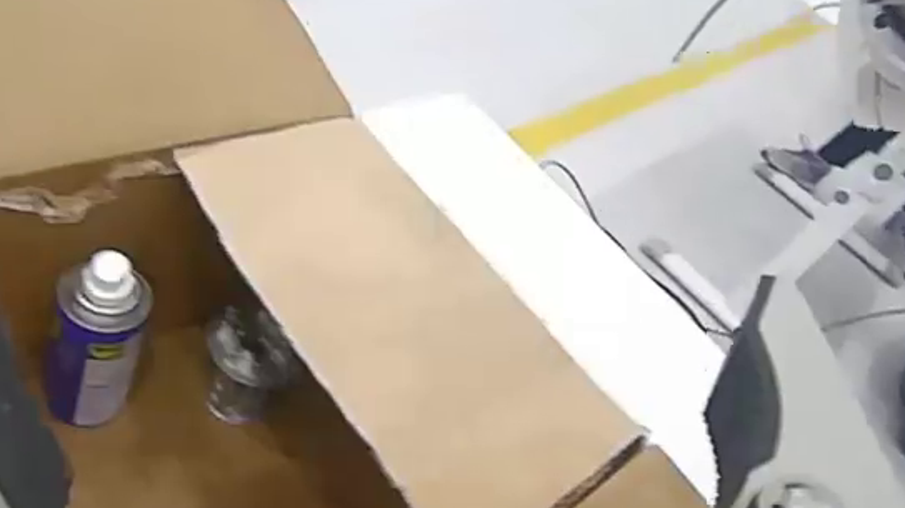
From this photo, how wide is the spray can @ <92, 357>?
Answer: 1.6 inches
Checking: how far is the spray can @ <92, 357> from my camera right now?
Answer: 15.3 inches
